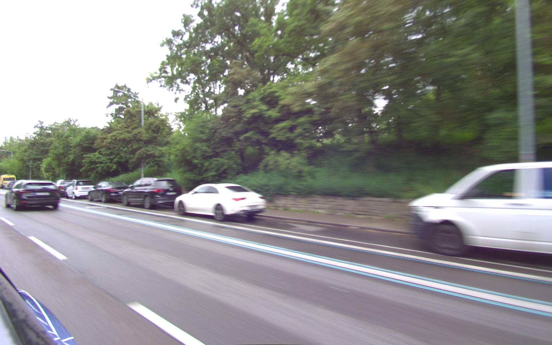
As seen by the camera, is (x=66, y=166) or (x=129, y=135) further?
(x=66, y=166)

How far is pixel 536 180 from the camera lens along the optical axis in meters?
5.29

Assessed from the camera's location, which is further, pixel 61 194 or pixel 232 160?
pixel 232 160

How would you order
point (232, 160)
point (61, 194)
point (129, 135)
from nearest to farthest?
point (61, 194)
point (232, 160)
point (129, 135)

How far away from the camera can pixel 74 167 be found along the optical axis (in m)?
38.7

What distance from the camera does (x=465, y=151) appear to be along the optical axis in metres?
12.1

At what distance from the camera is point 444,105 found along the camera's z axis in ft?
38.3

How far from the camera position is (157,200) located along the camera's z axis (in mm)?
14910

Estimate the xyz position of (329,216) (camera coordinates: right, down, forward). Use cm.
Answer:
(241, 184, 1202)

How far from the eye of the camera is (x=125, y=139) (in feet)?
73.7

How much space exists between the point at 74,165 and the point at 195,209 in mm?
34516

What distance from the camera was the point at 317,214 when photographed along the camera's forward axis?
1245 cm

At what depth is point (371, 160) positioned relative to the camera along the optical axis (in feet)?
41.4

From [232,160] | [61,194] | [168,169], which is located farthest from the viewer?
[168,169]

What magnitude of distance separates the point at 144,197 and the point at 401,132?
14223 millimetres

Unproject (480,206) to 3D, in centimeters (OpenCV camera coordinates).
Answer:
(417, 68, 574)

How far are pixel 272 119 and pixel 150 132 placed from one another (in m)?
14.5

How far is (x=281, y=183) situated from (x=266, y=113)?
4.98m

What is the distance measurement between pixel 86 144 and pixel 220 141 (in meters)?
22.4

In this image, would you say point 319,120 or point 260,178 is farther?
point 319,120

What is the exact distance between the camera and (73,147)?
32.3m

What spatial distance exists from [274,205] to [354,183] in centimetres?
437

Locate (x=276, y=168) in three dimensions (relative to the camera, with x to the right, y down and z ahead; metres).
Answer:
(0.28, -0.15, 17.72)
